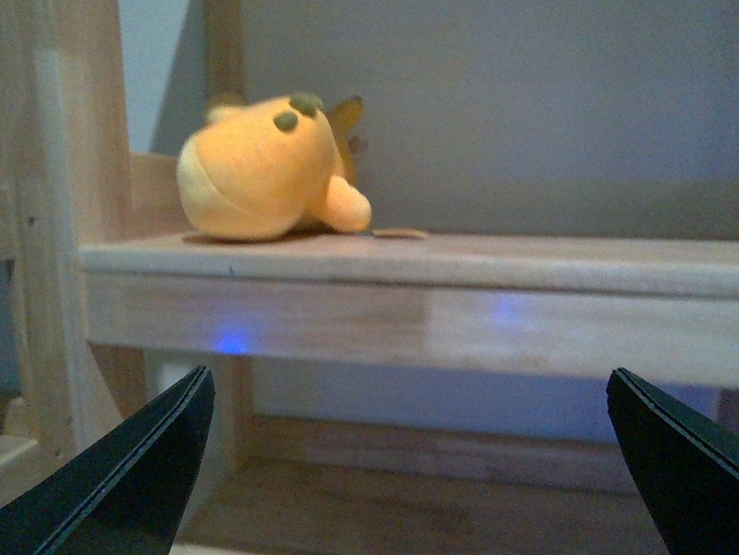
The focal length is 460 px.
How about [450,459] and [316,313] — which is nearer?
[316,313]

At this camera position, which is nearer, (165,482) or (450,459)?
(165,482)

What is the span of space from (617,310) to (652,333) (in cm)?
2.5

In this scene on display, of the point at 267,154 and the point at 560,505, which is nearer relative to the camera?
the point at 267,154

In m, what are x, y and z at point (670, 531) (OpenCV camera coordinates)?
(0.055, 0.045, 0.083)

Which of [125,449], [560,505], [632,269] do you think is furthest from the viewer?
[560,505]

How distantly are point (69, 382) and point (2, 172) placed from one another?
161mm

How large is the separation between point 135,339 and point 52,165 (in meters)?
0.134

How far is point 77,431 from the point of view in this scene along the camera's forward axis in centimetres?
35.9

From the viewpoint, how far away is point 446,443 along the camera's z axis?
614 mm

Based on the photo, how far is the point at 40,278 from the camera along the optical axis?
1.111 feet

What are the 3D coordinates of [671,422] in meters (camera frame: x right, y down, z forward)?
(0.054, 0.025, 0.082)

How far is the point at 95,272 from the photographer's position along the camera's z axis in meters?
0.329

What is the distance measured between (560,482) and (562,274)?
0.434m

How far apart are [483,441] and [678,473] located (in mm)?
569

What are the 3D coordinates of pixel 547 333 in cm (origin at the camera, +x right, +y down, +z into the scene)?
(10.9, 3.1, 27.9)

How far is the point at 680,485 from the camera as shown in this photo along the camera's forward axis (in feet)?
0.261

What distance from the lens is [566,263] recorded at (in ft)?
0.902

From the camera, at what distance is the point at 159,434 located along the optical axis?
79 mm

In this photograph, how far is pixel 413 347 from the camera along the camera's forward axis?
0.295 m

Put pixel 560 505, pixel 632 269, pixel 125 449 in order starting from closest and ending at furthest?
pixel 125 449 < pixel 632 269 < pixel 560 505

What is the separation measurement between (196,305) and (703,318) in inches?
12.50

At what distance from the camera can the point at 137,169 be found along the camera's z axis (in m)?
0.385
